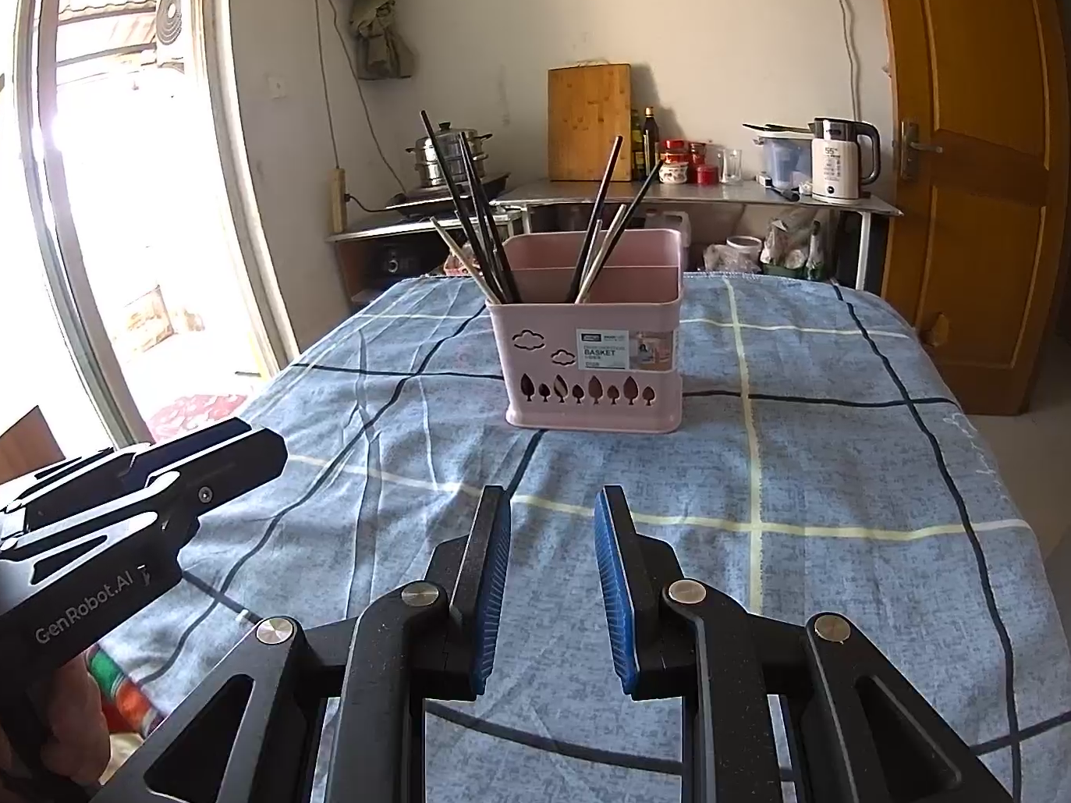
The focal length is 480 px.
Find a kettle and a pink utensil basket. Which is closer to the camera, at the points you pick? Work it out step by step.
Kettle: pixel (835, 147), depth ≈ 99.7 cm
Pink utensil basket: pixel (597, 366), depth ≈ 36.3 cm
Compare the depths: 36.3 < 99.7
Closer to the camera: pink utensil basket
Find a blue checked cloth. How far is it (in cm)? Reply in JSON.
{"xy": [800, 489], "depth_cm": 29.0}
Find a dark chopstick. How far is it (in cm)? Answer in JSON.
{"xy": [583, 257], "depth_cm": 33.3}
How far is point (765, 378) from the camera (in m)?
0.41
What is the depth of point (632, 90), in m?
1.47
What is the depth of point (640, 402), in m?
0.37
